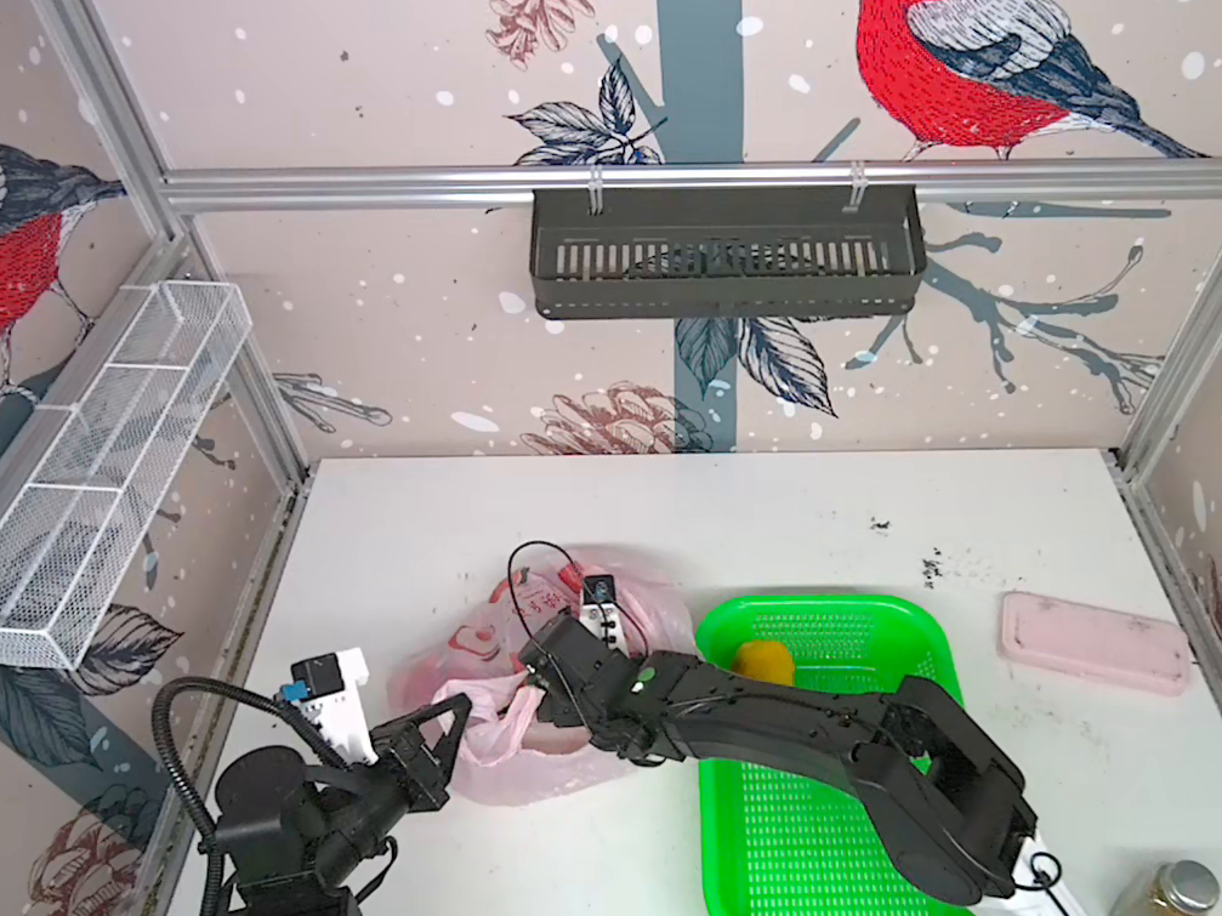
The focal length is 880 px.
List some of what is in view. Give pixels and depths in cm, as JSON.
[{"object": "white wire mesh shelf", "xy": [38, 586], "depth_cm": 71.8}, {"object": "black hanging wire basket", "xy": [597, 252], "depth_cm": 97.4}, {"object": "small glass jar", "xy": [1174, 908], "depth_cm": 75.3}]
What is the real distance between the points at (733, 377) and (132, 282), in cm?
71.1
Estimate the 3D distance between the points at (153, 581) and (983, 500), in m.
1.040
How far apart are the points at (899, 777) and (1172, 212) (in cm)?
82.9
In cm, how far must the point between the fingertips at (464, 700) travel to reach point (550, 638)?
9.7
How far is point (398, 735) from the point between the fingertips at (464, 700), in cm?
10.2
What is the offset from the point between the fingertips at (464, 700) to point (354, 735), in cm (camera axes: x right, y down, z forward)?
-6.4, 1.1, -8.5
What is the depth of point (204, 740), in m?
1.030
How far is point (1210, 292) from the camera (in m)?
1.078
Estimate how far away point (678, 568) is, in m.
1.125
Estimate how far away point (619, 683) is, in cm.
76.0
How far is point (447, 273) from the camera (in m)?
1.083
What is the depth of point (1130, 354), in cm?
117.3
